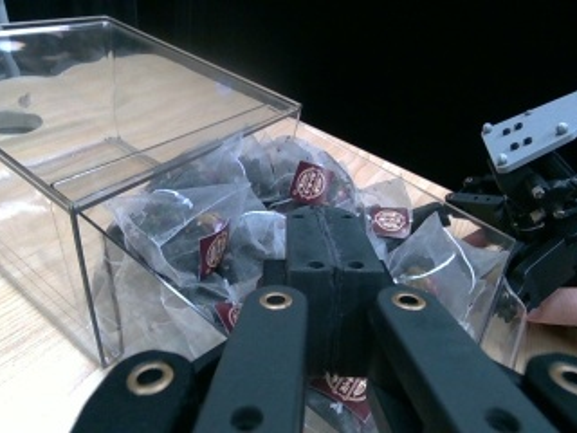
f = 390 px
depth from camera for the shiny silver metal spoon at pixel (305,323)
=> No shiny silver metal spoon visible.
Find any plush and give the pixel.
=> Not in the image.
